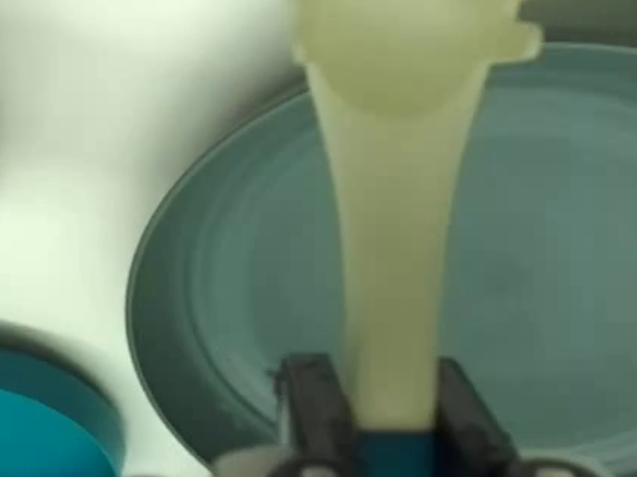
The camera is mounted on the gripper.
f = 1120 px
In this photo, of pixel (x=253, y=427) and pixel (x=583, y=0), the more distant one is pixel (x=253, y=427).
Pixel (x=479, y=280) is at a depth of 40.0 centimetres.
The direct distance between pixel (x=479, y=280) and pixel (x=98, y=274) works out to 13.9 centimetres.
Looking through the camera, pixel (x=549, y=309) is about 40.7 centimetres away.
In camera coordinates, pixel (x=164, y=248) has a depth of 36.7 centimetres.
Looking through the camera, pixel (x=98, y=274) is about 41.6 centimetres away.
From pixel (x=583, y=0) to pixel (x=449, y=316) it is 13.0 centimetres.
